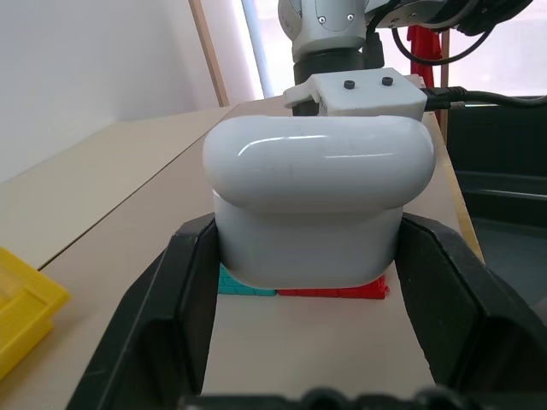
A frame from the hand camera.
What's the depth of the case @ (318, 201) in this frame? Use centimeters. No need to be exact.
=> 8
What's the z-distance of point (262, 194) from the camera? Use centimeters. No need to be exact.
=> 8
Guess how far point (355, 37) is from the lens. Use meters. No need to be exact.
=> 0.22
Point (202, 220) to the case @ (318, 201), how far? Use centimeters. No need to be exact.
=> 3
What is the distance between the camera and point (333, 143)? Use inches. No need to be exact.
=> 3
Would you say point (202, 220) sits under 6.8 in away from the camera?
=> Yep.
